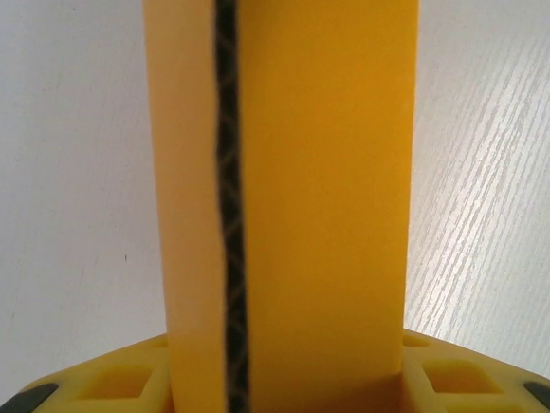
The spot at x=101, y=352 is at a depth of 17.6 cm.
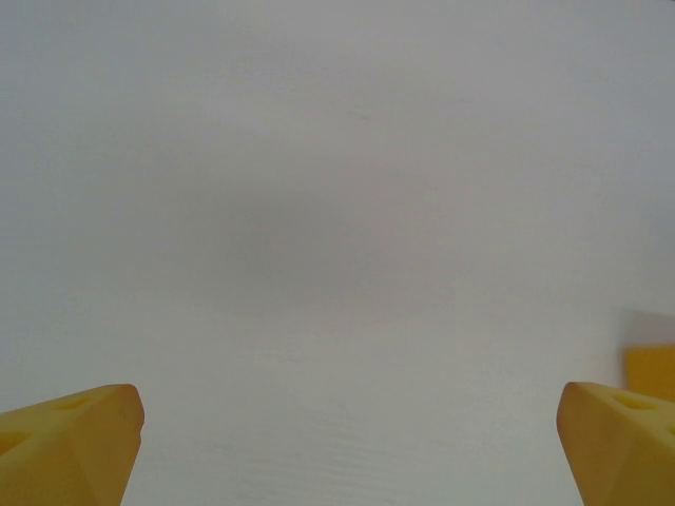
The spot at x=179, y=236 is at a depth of 23.8 cm.
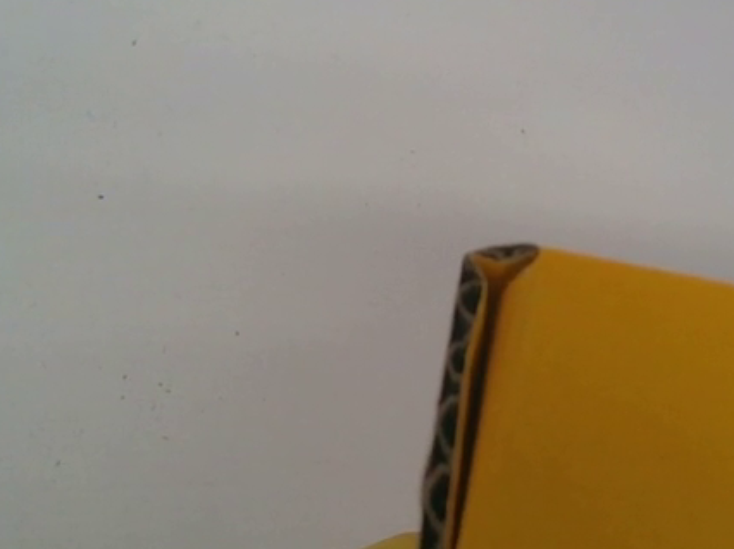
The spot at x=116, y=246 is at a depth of 21.9 cm.
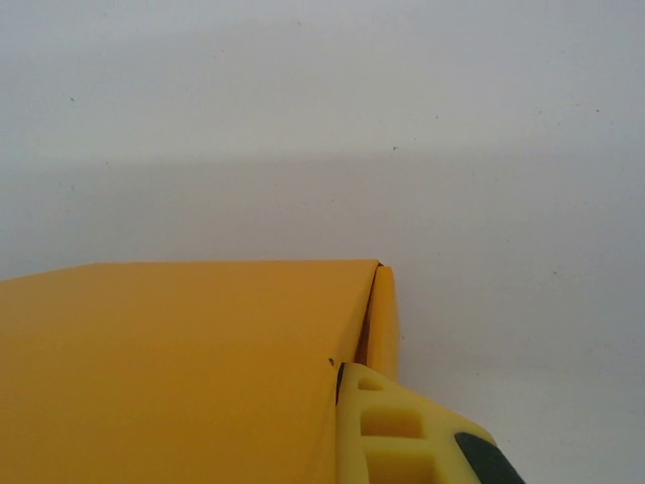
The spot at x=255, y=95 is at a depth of 23.8 cm.
